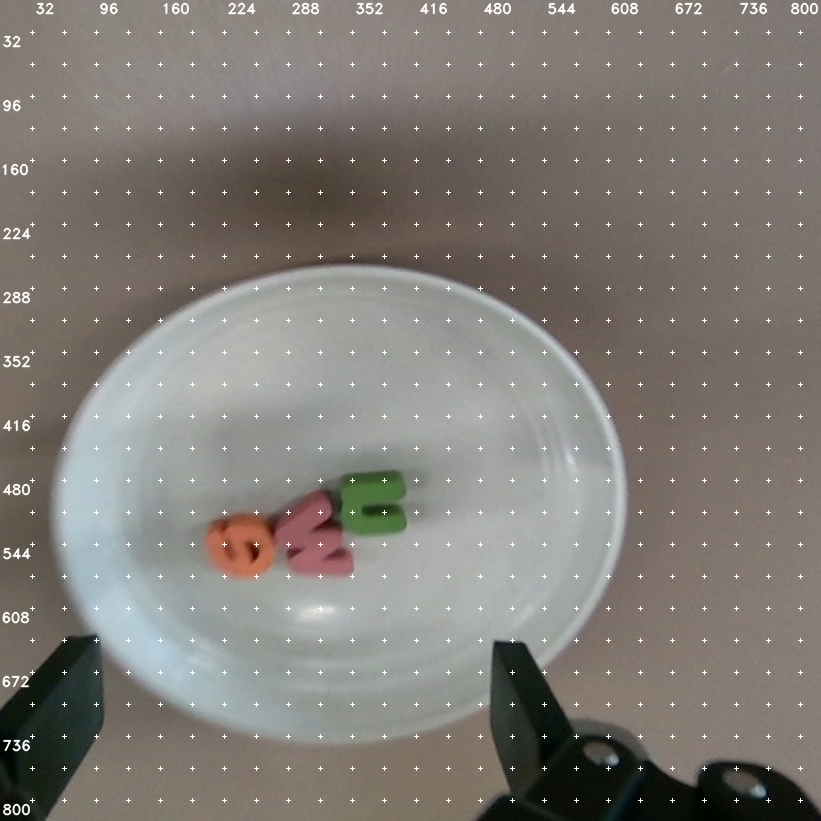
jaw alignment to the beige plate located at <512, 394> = 69 millimetres right and 58 millimetres up
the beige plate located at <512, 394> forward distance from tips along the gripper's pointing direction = 73 millimetres
